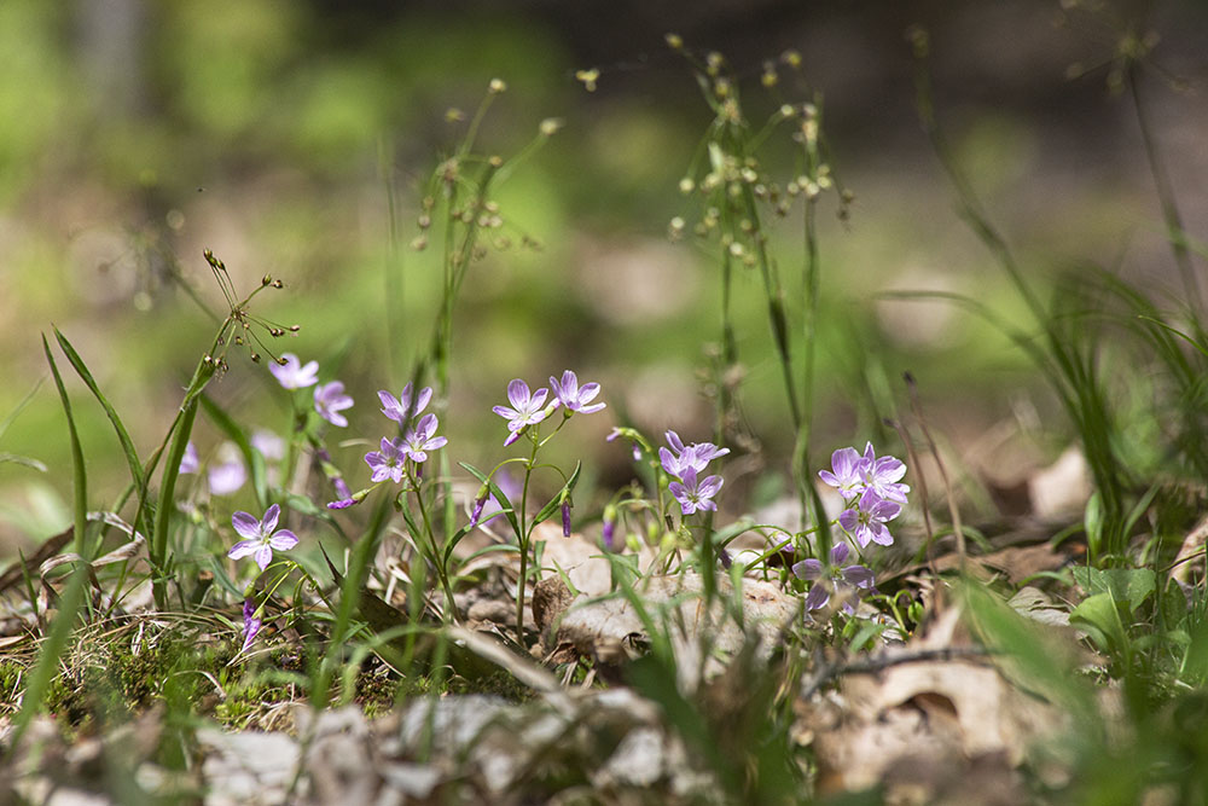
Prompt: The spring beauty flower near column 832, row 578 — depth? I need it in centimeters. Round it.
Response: 33 centimeters.

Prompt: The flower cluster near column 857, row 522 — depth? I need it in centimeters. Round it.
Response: 33 centimeters.

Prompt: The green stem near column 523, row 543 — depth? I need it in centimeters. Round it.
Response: 33 centimeters.

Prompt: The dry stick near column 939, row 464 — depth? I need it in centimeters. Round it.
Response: 33 centimeters.

